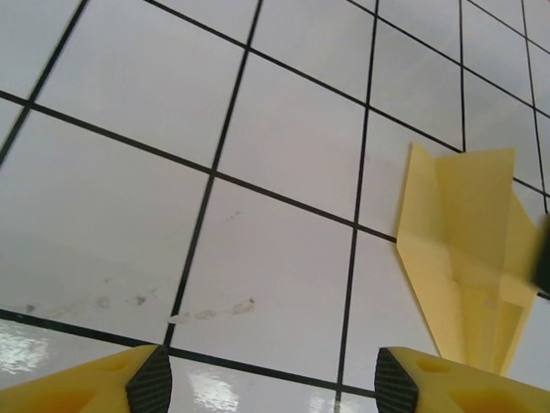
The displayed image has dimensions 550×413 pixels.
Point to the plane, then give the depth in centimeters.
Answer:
[463, 249], 28.7 centimeters

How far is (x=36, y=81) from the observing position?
0.666 ft

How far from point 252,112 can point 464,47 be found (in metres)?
0.260

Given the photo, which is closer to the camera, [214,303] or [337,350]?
[214,303]

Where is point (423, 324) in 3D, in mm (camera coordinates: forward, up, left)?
(256, -78, -97)

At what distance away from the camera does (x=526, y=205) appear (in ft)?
1.140

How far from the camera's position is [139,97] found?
0.739 feet

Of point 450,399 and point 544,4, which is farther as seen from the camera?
point 544,4

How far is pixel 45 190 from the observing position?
0.187m

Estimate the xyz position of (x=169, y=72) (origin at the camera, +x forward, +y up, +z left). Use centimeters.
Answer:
(23.9, 8.1, 6.4)

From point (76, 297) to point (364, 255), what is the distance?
0.553ft

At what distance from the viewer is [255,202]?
234 millimetres

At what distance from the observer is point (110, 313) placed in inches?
7.12

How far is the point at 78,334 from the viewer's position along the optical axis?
17.2 centimetres

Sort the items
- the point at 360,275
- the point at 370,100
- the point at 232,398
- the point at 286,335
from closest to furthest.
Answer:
the point at 232,398, the point at 286,335, the point at 360,275, the point at 370,100

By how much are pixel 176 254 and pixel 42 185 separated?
2.85 inches

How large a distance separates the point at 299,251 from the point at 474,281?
137 millimetres

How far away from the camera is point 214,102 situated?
24.5 cm
